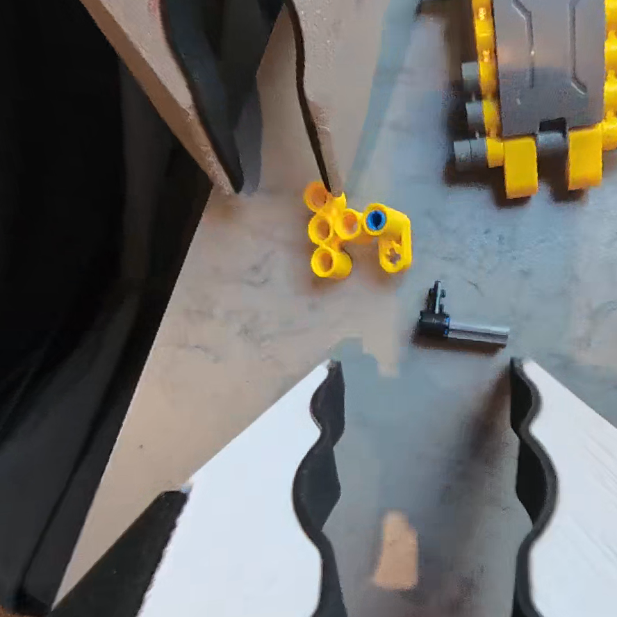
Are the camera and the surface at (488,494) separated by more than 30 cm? No.
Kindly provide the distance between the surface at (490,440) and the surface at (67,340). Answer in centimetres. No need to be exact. 19 cm.
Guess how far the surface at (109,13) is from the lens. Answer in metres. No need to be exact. 0.13 m.
